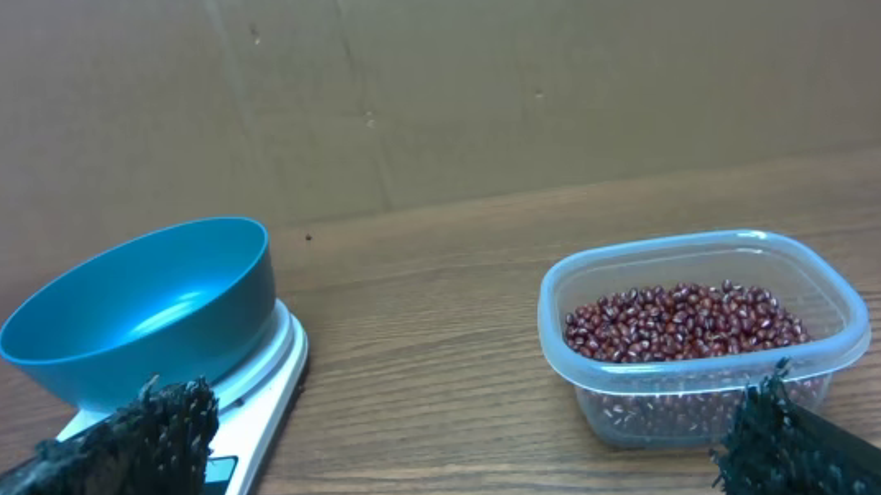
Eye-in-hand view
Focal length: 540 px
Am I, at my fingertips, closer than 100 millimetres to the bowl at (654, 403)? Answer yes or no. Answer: No.
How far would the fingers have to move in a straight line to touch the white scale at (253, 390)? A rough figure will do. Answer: Approx. 310 millimetres.
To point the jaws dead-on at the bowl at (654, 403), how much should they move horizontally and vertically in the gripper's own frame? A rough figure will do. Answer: 84 millimetres to the right, then 115 millimetres down.
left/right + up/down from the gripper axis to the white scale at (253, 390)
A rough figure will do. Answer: 151 millimetres to the left, then 181 millimetres down.
